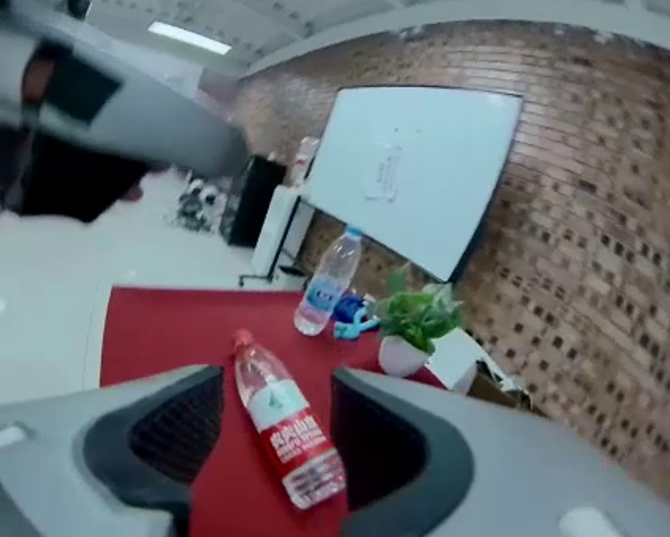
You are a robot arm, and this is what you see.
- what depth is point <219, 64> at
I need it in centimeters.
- 331.1 cm
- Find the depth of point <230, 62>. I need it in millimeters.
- 3391 mm
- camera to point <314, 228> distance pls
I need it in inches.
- 84.7 in
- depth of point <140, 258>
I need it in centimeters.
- 172.0 cm
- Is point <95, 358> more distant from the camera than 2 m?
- No
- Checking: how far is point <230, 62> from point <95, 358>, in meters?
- 5.277 m
